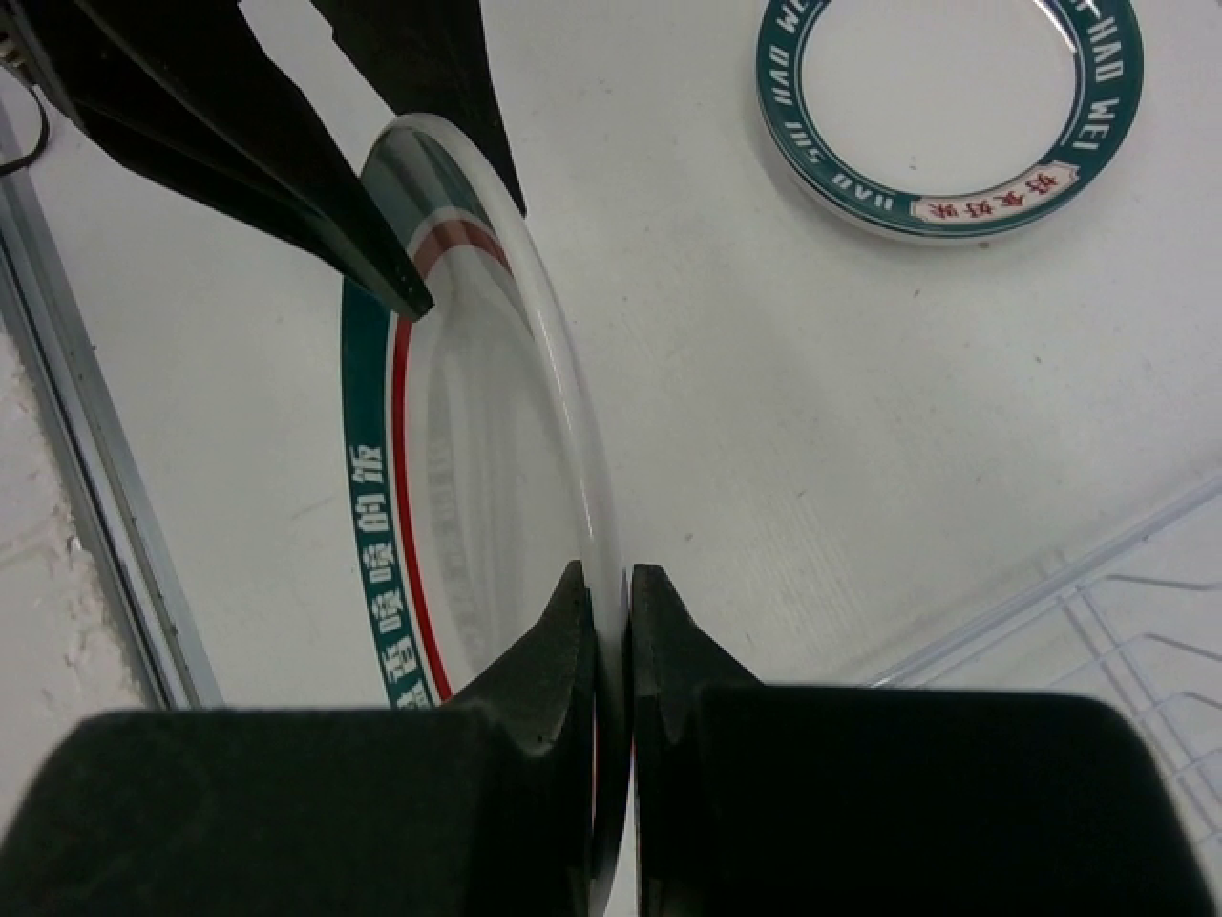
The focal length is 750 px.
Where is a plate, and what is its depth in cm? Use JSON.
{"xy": [936, 119], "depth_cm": 42.4}
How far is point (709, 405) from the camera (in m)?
0.41
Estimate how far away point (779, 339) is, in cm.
41.1
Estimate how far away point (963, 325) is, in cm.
40.4
